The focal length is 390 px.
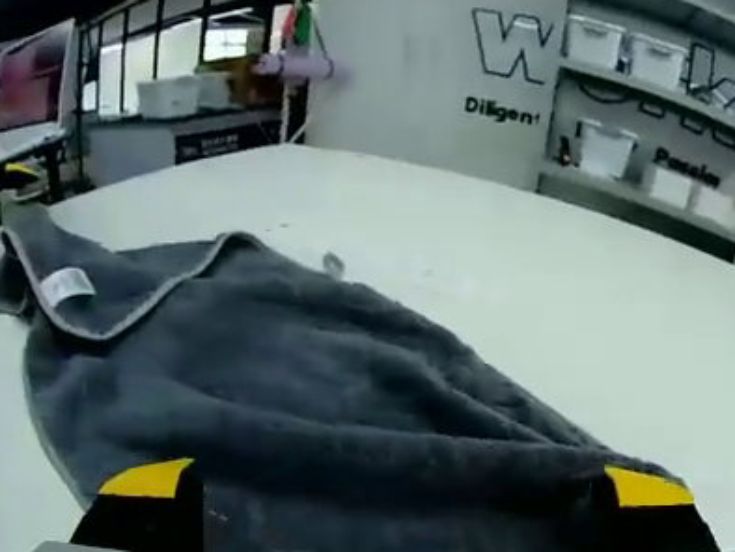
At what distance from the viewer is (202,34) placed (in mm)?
3724

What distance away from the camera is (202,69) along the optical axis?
105.05 inches

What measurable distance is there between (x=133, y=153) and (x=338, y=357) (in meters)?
2.592

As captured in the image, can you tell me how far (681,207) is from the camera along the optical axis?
5.038 ft

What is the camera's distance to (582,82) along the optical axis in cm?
199.0

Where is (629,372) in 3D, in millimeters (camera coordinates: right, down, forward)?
(236, 85, 293)

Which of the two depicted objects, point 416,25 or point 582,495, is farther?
point 416,25

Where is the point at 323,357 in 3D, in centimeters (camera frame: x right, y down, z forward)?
(-3.2, 5.8, 27.9)

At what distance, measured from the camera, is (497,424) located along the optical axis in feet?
0.706

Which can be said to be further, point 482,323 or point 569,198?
point 569,198

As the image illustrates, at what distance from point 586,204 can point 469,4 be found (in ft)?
5.056

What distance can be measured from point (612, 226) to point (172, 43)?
5.305 m

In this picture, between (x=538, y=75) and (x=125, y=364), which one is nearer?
(x=125, y=364)

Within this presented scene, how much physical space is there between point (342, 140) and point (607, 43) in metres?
1.867

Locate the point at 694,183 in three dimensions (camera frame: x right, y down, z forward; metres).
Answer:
(1.678, -0.503, 1.481)

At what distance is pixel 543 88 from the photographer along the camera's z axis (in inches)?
84.06

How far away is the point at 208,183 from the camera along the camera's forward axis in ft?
2.329

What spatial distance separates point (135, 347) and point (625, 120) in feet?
8.759

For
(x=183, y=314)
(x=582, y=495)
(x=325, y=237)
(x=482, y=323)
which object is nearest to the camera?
(x=582, y=495)

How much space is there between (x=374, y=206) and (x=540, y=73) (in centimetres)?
217.3

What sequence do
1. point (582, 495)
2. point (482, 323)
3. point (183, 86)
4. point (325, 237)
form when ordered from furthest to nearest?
point (183, 86), point (325, 237), point (482, 323), point (582, 495)

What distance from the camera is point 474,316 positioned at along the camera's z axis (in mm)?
362

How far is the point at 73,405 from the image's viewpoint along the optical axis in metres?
0.199
